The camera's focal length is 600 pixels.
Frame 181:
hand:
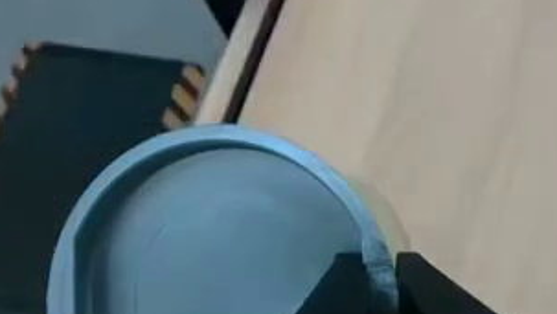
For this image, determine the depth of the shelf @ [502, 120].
The depth is 0.279 m.
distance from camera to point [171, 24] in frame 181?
It's 1.454 m away.
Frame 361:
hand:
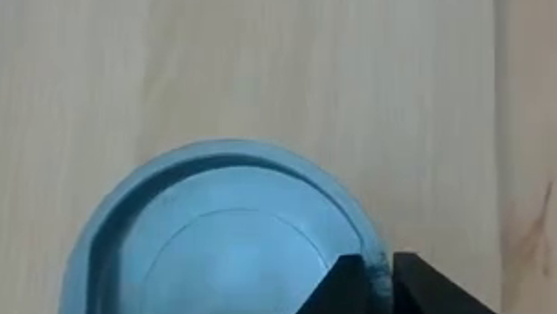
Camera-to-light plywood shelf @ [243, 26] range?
Somewhere near 0.209 m.
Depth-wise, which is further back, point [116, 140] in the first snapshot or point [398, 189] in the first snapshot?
Looks like point [116, 140] in the first snapshot.
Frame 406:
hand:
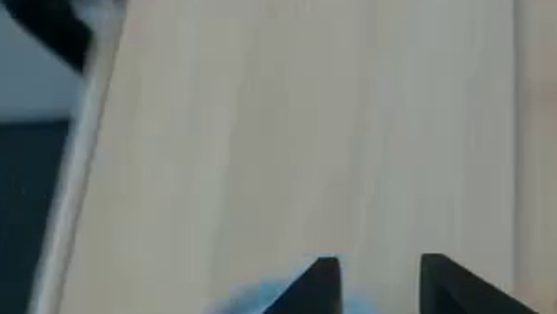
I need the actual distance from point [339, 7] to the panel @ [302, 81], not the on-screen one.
They're about 0.040 m apart.
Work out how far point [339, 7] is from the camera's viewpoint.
Roughly 0.277 m from the viewpoint.
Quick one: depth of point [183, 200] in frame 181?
I'd estimate 0.118 m.
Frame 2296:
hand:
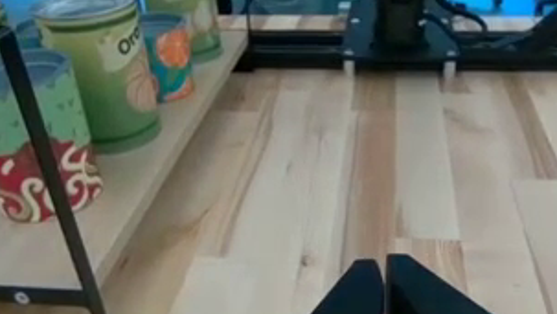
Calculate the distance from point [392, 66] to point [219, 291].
Straight line: 0.357 m.
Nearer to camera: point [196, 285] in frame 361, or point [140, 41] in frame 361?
Going with point [196, 285] in frame 361.
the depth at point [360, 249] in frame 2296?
That's 0.394 m.
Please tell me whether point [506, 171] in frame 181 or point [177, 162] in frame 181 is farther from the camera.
I think point [506, 171] in frame 181.
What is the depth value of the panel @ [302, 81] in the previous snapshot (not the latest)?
Looks like 0.270 m.
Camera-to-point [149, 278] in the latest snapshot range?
I'd say 0.383 m.
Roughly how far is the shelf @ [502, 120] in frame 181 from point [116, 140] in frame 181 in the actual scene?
Best guess: 1.157 m.
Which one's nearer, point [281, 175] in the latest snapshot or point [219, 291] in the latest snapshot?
Should be point [219, 291] in the latest snapshot.
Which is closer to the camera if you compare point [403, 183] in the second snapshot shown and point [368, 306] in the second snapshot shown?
Pretty sure it's point [368, 306] in the second snapshot shown.
